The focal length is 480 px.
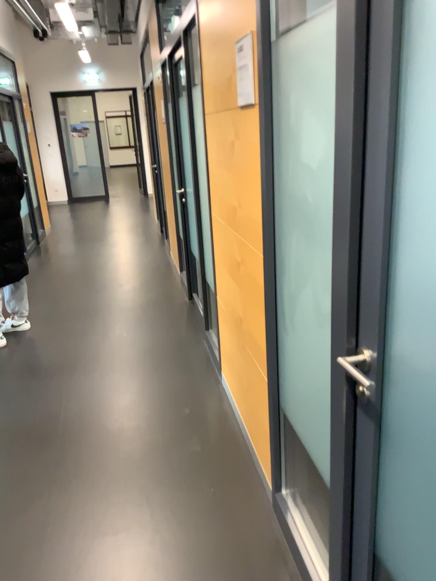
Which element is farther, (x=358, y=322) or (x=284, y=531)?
(x=284, y=531)

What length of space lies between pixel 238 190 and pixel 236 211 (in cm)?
11

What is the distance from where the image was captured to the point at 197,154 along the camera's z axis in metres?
2.93

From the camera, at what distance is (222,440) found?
242 cm

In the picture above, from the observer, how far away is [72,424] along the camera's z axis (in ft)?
8.61

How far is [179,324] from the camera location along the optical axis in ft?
12.7

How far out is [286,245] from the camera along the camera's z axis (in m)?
1.51

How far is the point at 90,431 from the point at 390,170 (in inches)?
85.4

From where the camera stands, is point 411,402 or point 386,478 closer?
point 411,402

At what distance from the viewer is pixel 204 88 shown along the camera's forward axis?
7.53 feet

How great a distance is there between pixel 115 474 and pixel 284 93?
1.79 m

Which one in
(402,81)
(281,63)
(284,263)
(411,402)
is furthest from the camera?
(284,263)

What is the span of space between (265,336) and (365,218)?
3.03 ft

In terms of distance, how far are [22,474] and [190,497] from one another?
83cm

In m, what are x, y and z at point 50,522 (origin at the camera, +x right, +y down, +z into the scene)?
(-0.69, 0.98, 1.98)

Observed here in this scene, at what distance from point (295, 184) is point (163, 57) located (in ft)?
11.2

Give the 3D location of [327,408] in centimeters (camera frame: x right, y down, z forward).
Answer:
(30, 33, 129)

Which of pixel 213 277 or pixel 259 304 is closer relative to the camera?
pixel 259 304

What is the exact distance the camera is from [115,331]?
3.82m

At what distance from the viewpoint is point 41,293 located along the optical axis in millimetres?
4750

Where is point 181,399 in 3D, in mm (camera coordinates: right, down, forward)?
(-206, 672, 2807)

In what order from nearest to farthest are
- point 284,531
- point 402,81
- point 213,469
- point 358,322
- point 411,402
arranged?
point 402,81, point 411,402, point 358,322, point 284,531, point 213,469

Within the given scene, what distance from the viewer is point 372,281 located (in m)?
0.99
